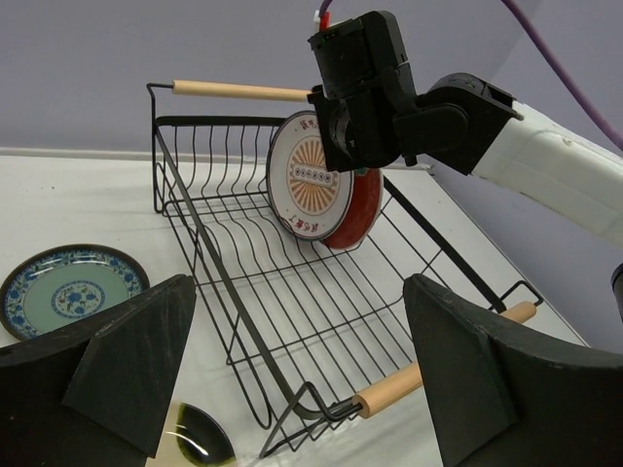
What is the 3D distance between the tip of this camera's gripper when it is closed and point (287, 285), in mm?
423

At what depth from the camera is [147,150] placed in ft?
2.251

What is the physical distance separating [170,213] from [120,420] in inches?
21.20

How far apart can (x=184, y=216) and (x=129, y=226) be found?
0.081 metres

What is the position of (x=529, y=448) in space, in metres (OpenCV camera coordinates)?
(0.039, 0.038, 0.069)

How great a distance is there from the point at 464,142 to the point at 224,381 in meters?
0.354

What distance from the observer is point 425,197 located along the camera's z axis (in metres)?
0.915

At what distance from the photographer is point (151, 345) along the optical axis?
0.111m

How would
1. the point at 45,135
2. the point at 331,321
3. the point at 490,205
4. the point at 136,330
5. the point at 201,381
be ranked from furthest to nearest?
the point at 490,205
the point at 45,135
the point at 331,321
the point at 201,381
the point at 136,330

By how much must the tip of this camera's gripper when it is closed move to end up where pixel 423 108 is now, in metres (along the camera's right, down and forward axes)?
(0.091, -0.117, 0.145)

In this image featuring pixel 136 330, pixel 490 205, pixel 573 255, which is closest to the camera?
pixel 136 330

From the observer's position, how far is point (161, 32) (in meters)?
0.556

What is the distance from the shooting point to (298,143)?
1.931 ft

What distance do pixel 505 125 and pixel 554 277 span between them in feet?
2.185

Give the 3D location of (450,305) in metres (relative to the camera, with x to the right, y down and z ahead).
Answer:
(0.038, 0.019, 0.107)

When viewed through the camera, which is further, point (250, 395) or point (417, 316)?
point (250, 395)

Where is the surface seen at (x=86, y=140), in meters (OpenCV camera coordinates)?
(-0.381, -0.164, 0.630)

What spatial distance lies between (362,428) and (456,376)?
40.2 centimetres

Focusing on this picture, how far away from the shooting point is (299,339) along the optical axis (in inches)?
20.01

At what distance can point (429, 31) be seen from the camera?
0.738 m

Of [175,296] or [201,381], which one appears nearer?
[175,296]

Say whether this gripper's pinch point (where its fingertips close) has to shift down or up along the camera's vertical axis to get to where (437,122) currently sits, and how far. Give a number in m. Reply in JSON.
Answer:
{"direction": "up", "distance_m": 0.105}

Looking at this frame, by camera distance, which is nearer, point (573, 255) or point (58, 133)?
point (58, 133)

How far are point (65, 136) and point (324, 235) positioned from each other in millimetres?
451

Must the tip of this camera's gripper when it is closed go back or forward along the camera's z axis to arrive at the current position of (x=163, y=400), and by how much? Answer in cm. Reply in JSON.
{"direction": "back", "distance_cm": 3.0}

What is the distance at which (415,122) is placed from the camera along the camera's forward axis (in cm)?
29.6

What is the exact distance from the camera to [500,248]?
2.976 ft
